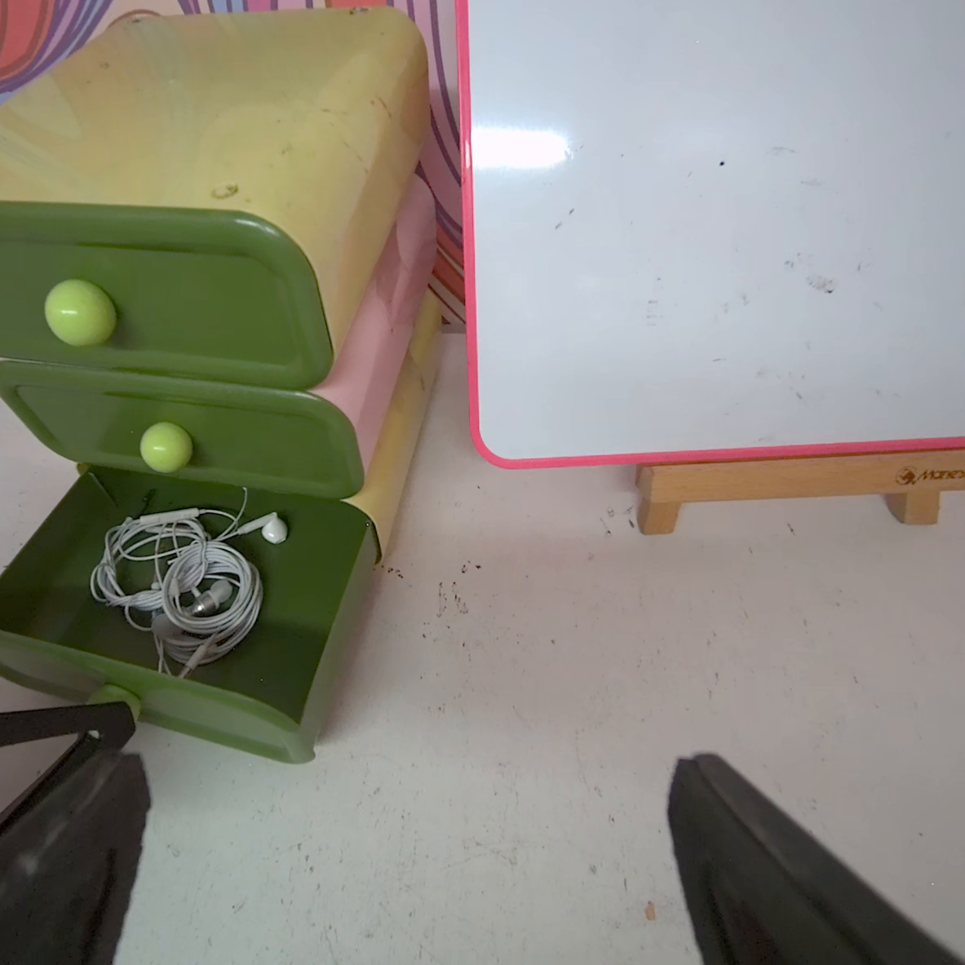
If the gripper moves 50 cm in the direction it points, is it still short of the pink-rimmed whiteboard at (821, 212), or not?

no

If the gripper moves 40 cm in the direction it points, is it still short of the wooden easel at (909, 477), or not?

no

Sideways and up-down adjustment to point the claw at the pink-rimmed whiteboard in cm? Number only. Positive means left and down.

(-20.4, -7.5)

Which way should I jog the tool to line it up with the wooden easel, left or right?

right

